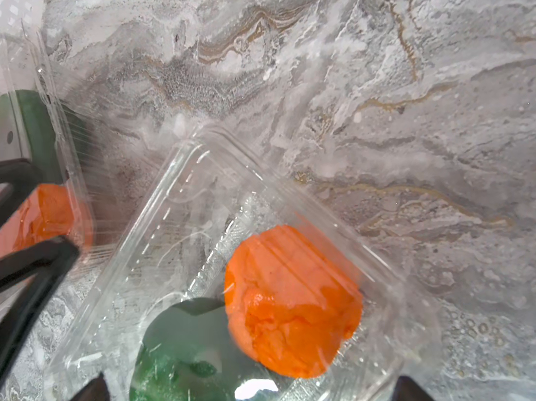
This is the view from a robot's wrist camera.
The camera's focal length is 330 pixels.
Q1. If detections are sorted by top-left-origin y in descending order, which comes first, the green fruit located at (201, 391) or the lumpy orange fruit located at (291, 297)?
A1. The green fruit.

Q2. On a mirror-reversed display of this view, which side of the lumpy orange fruit located at (291, 297) would the green fruit located at (201, 391) show up on, right or left?
A2. Right.

Q3. If this photo were flipped left to right, would the green fruit located at (201, 391) appear to the left or right of the lumpy orange fruit located at (291, 297)?
A3. Right.

